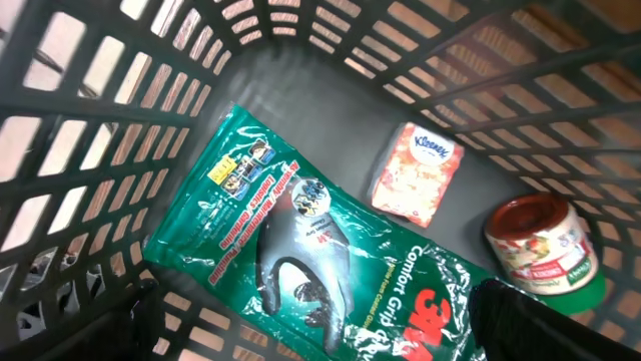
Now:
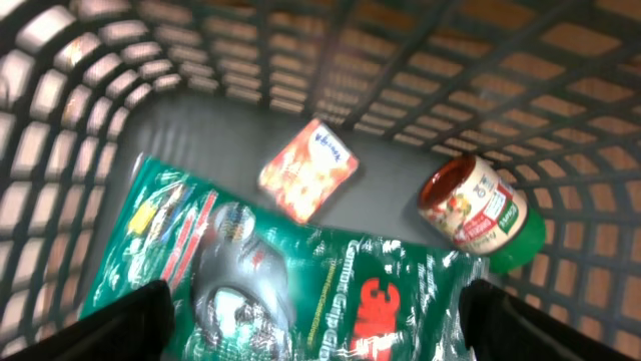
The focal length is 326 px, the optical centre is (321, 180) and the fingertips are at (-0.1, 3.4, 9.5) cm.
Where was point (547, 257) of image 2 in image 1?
[593, 313]
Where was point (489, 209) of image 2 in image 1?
[565, 259]
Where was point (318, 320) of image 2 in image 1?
[373, 315]
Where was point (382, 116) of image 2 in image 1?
[496, 139]
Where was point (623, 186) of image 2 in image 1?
out of view
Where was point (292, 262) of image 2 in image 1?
[356, 252]
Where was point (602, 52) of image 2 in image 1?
out of view
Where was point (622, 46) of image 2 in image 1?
out of view
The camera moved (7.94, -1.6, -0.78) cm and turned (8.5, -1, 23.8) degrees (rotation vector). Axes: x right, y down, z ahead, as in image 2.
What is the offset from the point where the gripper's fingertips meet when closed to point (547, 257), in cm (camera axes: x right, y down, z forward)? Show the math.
Same point in image 1: (593, 313)
Lens distortion: small
With the camera's turn undone = (593, 313) rotated by (-8.5, 1, -23.8) degrees = (659, 240)
Parallax in x = 659 - 547 = 112 px
Pixels from centre = 659 - 321 = 338 px
Depth = (focal length × move right - pixels from centre × move ahead) / parallax = (326 × 7.94 - 338 × (-0.78)) / 112 = (2588.44 - (-263.64)) / 112 = 2852.08 / 112 = 25.5 cm
Right of the camera ≈ 17.9 cm
Down from the camera ≈ 6.0 cm
Offset = (right, down, depth) - fingertips = (17.9, 6.0, 25.5) - (-0.1, 3.4, 9.5) = (18.0, 2.6, 16.0) cm
Would the fingertips close on that exact spot? no
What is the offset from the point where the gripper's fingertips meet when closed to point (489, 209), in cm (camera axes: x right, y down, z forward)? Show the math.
Same point in image 1: (565, 259)
Lens distortion: small
With the camera's turn undone = (565, 259) rotated by (-8.5, 1, -23.8) degrees = (602, 199)
Parallax in x = 602 - 489 = 113 px
Pixels from centre = 602 - 321 = 281 px
Depth = (focal length × move right - pixels from centre × move ahead) / parallax = (326 × 7.94 - 281 × (-0.78)) / 113 = (2588.44 - (-219.18)) / 113 = 2807.62 / 113 = 24.8 cm
Right of the camera = (x - centre x) × depth / focal length = (489 - 321) × 24.8 / 326 = 12.8 cm
Down from the camera = (y - centre y) × depth / focal length = (209 - 180) × 24.8 / 326 = 2.2 cm
Offset = (right, down, depth) - fingertips = (12.8, 2.2, 24.8) - (-0.1, 3.4, 9.5) = (12.9, -1.2, 15.3) cm
Would the fingertips close on that exact spot? no
